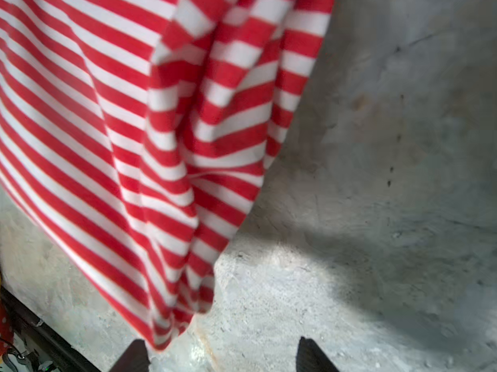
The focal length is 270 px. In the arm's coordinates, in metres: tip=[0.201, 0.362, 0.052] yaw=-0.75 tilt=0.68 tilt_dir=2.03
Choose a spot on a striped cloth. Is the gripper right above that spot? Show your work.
Striped cloth: pixel (134, 72)
Spot straight below the gripper: (273, 292)
Gap right in the picture ≈ -0.024 m
Gap up in the picture ≈ 0.087 m
Picture right, in the arm's axes = (cos(yaw), sin(yaw)) = (cos(-0.75), sin(-0.75)) = (0.732, -0.682)
Picture up, in the arm's axes = (-sin(yaw), cos(yaw)) = (0.682, 0.732)
Move = gap right × picture right + gap up × picture up = -0.024 × (0.732, -0.682) + 0.087 × (0.682, 0.732) = (0.042, 0.080) m
Goal = tip + move = (0.201, 0.362) + (0.042, 0.080) = (0.243, 0.442) m
Length of the move = √(0.042² + 0.080²) = 0.090 m
Lined up (within 0.02 m)? 0.090 ≥ 0.02, so no
